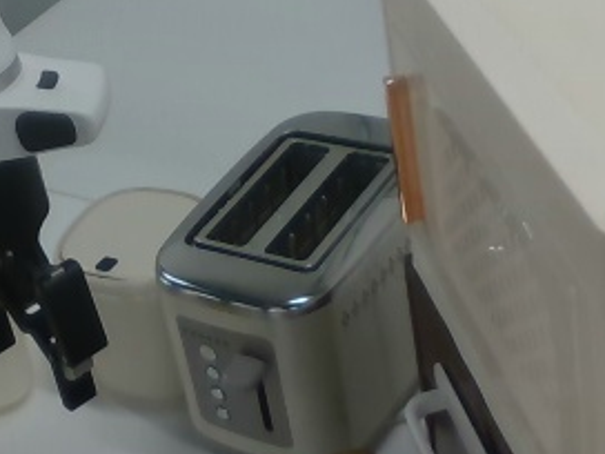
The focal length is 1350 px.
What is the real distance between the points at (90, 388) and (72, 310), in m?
0.068
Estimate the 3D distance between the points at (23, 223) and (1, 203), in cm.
2.0
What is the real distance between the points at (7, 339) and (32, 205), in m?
0.149
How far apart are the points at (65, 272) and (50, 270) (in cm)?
1.1
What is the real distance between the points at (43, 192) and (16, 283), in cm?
5.5
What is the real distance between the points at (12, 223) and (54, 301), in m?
0.050
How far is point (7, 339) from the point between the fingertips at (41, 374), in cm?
4.5
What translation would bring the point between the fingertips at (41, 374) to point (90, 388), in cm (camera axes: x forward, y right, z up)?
-4.7, 3.2, -0.1
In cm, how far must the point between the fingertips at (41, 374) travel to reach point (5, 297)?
8.7
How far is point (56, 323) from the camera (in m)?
0.760
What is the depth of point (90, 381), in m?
0.804
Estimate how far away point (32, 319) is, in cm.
78.8
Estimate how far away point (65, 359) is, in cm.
77.1
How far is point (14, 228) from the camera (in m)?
0.765
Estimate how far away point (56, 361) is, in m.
0.787
